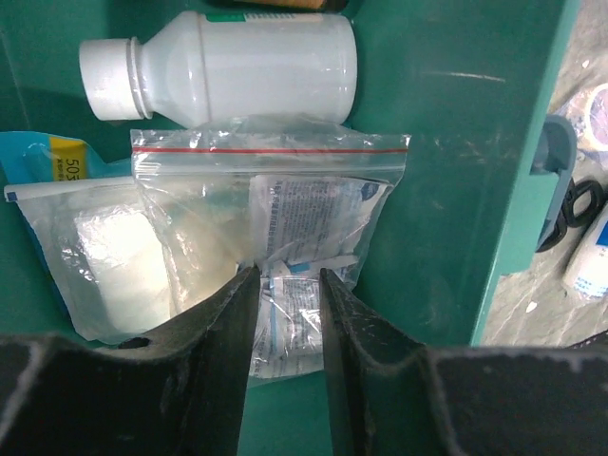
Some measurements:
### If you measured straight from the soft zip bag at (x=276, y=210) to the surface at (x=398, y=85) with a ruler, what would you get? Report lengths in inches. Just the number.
2.4

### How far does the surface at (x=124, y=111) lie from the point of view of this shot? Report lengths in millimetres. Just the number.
139

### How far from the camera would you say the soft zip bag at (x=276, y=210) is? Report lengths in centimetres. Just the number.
12.6

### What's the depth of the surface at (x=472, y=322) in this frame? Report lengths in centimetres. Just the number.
10.3

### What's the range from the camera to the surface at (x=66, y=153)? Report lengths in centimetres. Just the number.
15.0

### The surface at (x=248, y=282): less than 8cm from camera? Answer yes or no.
no

